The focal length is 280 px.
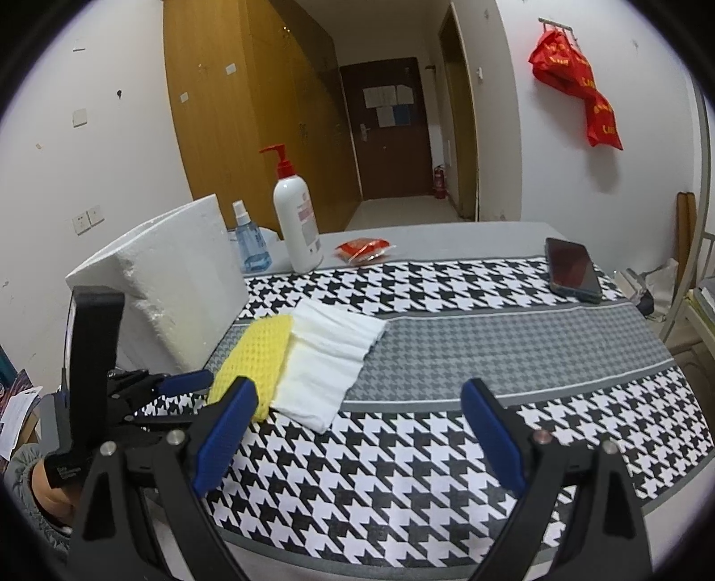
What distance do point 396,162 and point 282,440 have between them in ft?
12.55

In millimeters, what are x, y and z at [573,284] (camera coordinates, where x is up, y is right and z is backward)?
(24, 263, -258)

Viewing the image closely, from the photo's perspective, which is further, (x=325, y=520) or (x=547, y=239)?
(x=547, y=239)

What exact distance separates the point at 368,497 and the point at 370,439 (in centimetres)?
4.5

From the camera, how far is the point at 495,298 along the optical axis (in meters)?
0.28

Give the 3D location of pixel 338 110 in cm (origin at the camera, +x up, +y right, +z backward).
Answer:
(226.1, -23.6, -261.7)

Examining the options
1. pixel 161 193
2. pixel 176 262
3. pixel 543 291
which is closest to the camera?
pixel 176 262

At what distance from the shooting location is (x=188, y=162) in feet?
4.17

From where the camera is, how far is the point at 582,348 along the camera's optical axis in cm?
19.5

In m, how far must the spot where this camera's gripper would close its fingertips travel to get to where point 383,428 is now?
0.08

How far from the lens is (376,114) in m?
3.01

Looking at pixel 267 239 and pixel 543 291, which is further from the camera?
pixel 267 239

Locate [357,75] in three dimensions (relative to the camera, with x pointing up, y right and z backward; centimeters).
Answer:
(304.0, -1.2, -269.6)

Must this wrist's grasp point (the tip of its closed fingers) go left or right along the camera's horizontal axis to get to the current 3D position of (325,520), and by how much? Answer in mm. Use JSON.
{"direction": "left", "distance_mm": 21}

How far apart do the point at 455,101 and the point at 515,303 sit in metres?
2.62

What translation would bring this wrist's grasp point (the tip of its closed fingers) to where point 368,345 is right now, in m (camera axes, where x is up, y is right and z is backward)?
(-0.002, 0.009, -0.119)

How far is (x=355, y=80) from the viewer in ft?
9.00

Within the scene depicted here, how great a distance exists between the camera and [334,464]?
16.5 cm

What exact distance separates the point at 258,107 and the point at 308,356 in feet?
4.84

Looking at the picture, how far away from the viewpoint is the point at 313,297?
1.148 feet

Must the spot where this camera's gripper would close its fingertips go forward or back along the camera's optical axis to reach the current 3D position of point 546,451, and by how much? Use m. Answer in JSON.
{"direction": "back", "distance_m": 0.071}

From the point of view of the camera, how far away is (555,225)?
107.4cm

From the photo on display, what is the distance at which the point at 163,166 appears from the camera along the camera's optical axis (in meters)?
1.12

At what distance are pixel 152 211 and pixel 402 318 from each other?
1.51m

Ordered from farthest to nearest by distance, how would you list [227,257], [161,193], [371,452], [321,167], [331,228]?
1. [331,228]
2. [321,167]
3. [161,193]
4. [227,257]
5. [371,452]

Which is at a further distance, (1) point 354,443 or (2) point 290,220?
(2) point 290,220

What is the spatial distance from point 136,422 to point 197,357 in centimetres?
14.6
